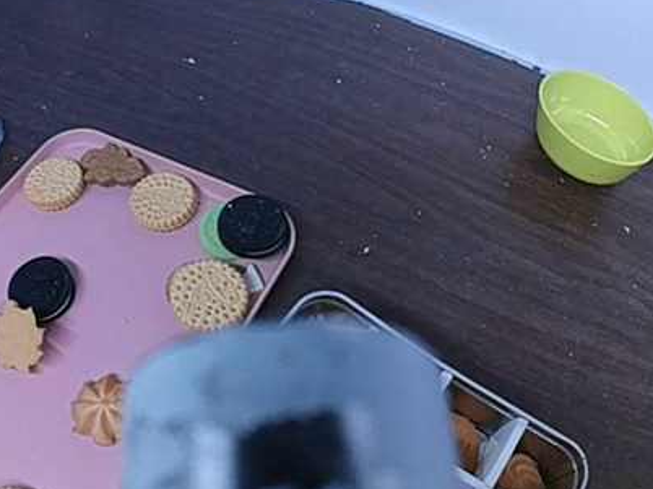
Prompt: If the robot turns its camera a little to the left, does the pink tray located at (23,442) move toward the middle of the view?
a: no
b: yes
Response: b

Prompt: With the camera held level facing north, which way from centre lies the tan cookie located at (164,199), east or west?
a: west
b: east
Response: a

Prompt: To put the tan cookie located at (164,199) at the image centre by turning the camera, should the camera turn left or right?
a: left
b: right
Response: a

